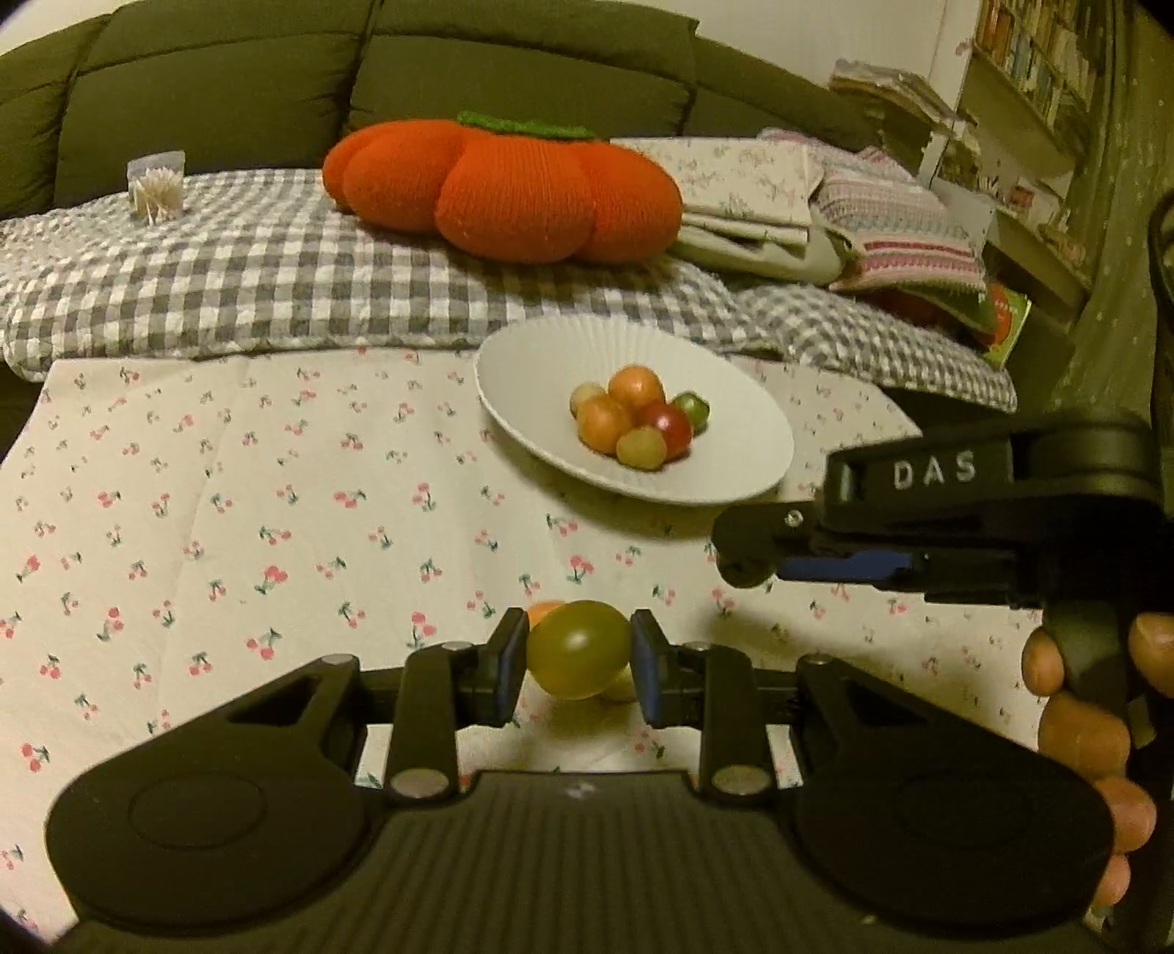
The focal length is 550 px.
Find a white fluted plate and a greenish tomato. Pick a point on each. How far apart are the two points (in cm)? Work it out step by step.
White fluted plate: at (532, 365), depth ≈ 36.3 cm
Greenish tomato: at (580, 643), depth ≈ 14.4 cm
Offset across the image ≈ 13.1 cm
Depth offset = 36.3 - 14.4 = 21.9 cm
Straight-line distance = √(offset across the image² + depth offset²) = √(13.1² + 21.9²) = 25.5 cm
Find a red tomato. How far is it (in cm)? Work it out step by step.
Position in the image: (658, 415)
Edge pixels: (648, 404), (687, 448)
Span in pixels = √((687 - 648)² + (448 - 404)²) = 59 px
True span ≈ 3.7 cm
Distance from the camera = focal length · true span / span in pixels = 550 · 3.7 / 59 = 34.5 cm
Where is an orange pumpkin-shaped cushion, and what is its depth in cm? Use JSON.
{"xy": [523, 200], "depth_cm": 37.4}
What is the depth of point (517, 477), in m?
0.306
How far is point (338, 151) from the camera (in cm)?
40.9
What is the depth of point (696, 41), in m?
0.781
